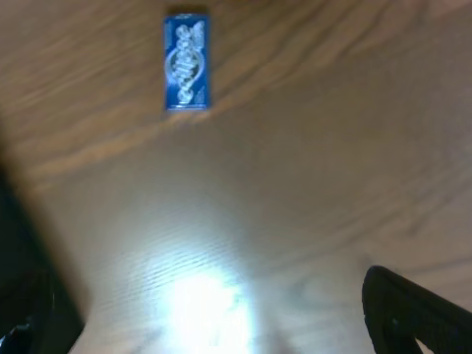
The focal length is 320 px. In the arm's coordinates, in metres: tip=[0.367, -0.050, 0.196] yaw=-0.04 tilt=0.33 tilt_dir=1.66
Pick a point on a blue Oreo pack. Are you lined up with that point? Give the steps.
Blue Oreo pack: at (188, 92)
Going straight down, the gripper lands at: (213, 189)
Offset right in the picture ≈ -0.022 m
Offset up in the picture ≈ 0.086 m
Picture right, in the arm's axes = (cos(yaw), sin(yaw)) = (cos(-0.04), sin(-0.04)) = (0.999, -0.040)
Picture up, in the arm's axes = (-sin(yaw), cos(yaw)) = (0.040, 0.999)
Move = offset right × picture right + offset up × picture up = -0.022 × (0.999, -0.040) + 0.086 × (0.040, 0.999) = (-0.019, 0.087) m
New position = tip + move = (0.367, -0.050) + (-0.019, 0.087) = (0.348, 0.037) m
Distance to move = √((-0.019)² + 0.087²) = 0.089 m
Lined up (within 0.02 m)? 0.089 ≥ 0.02, so no
